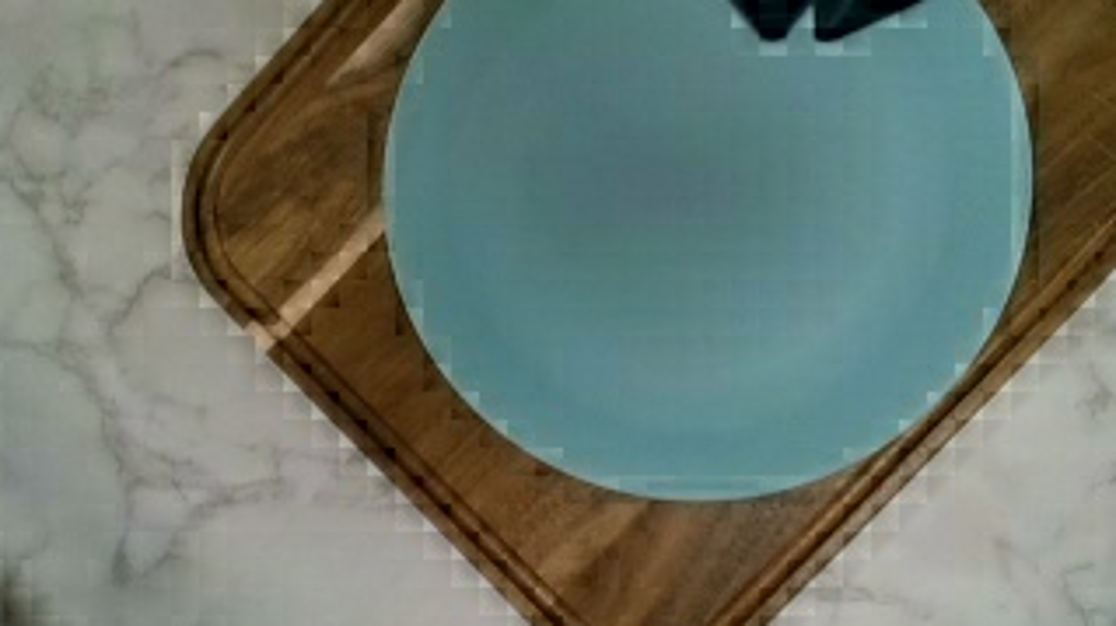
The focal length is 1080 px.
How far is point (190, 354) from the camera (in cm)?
48.8
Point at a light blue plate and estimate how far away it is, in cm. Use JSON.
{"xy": [711, 218], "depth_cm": 44.1}
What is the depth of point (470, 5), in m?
0.448
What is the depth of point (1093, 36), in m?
0.431
